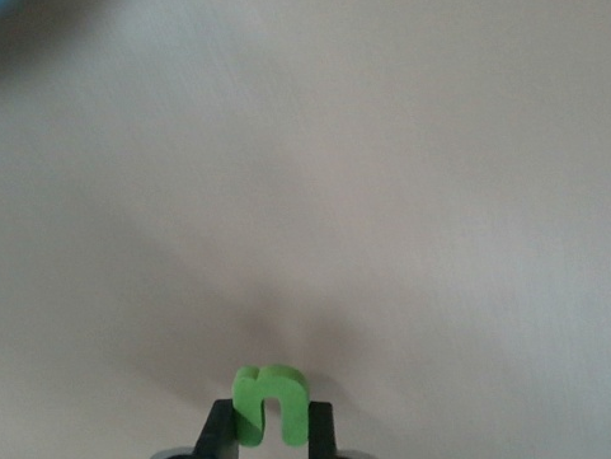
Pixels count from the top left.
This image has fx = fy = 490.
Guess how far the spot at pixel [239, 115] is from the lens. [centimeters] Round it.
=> 17 centimeters
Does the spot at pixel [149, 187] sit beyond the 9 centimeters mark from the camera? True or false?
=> true
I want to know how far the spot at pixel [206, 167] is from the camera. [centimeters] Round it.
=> 17 centimeters
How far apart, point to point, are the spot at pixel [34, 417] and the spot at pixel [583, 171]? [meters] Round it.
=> 0.21 meters
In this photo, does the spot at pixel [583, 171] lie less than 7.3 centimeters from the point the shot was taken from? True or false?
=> false
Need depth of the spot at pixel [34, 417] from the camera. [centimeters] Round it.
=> 18 centimeters
